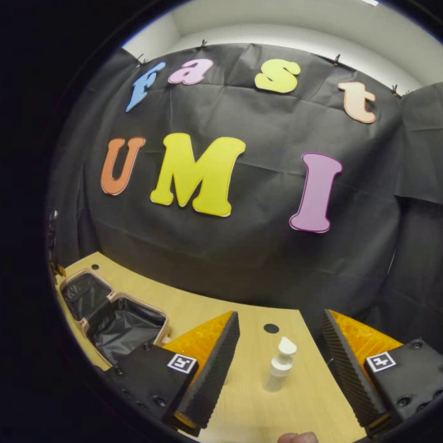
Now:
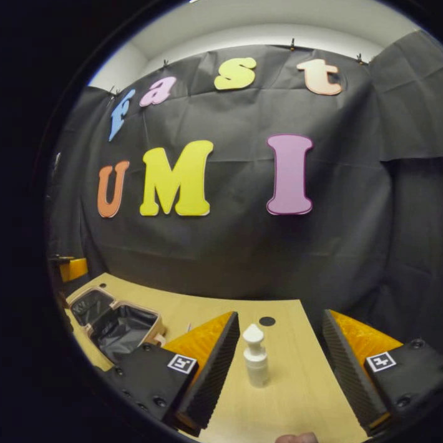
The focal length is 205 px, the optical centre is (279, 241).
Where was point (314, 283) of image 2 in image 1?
[315, 297]
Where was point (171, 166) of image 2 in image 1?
[196, 157]
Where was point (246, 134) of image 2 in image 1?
[280, 143]
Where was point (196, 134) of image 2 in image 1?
[228, 129]
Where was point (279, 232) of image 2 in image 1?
[294, 246]
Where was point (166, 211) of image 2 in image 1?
[182, 203]
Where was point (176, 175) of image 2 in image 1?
[200, 168]
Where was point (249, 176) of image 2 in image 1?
[277, 187]
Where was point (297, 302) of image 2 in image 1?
[298, 312]
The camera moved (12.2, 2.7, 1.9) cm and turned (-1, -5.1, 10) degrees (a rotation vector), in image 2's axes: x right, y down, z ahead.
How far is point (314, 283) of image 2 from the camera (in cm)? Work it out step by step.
Match in image 1: (315, 297)
Lens distortion: too large to triangulate
Estimated depth ≈ 80.2 cm
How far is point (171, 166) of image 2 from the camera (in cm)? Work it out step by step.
Match in image 1: (196, 157)
Lens distortion: too large to triangulate
Estimated depth ≈ 68.2 cm
